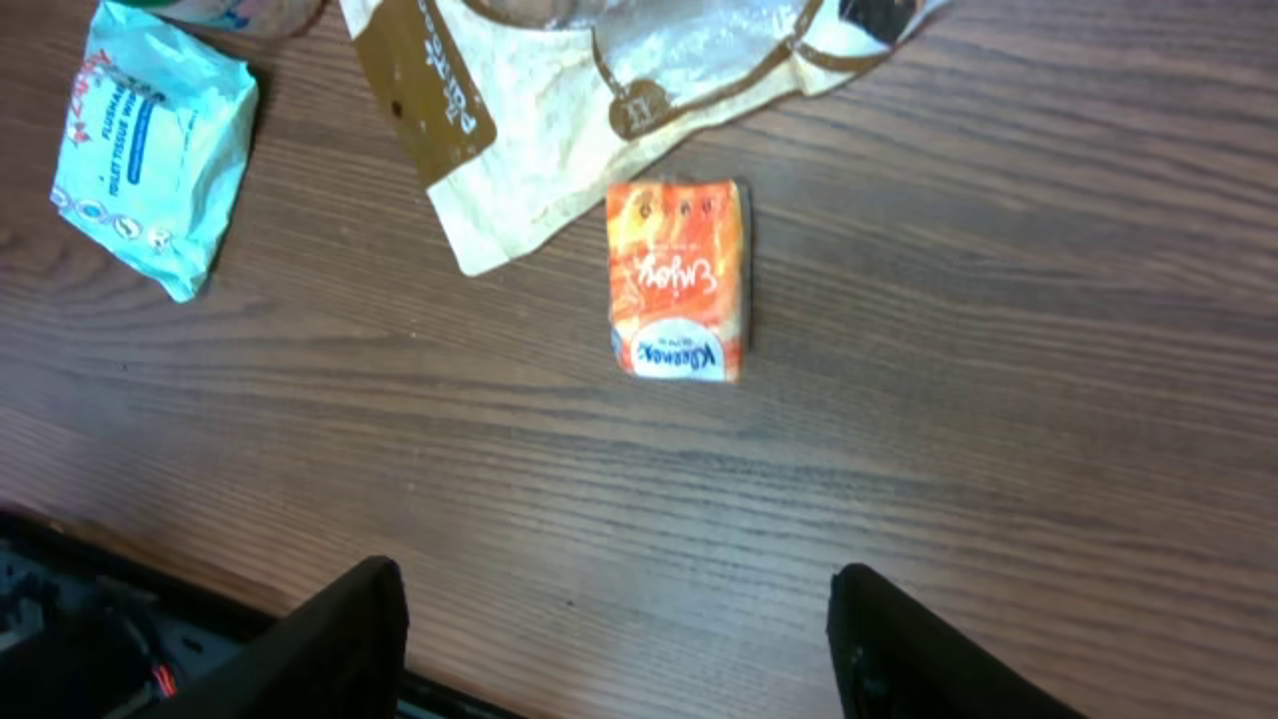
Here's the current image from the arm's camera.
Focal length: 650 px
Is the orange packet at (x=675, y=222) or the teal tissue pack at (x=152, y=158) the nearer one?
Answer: the orange packet
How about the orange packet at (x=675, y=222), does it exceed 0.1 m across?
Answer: no
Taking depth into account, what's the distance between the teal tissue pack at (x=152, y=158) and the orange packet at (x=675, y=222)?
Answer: 24.3 cm
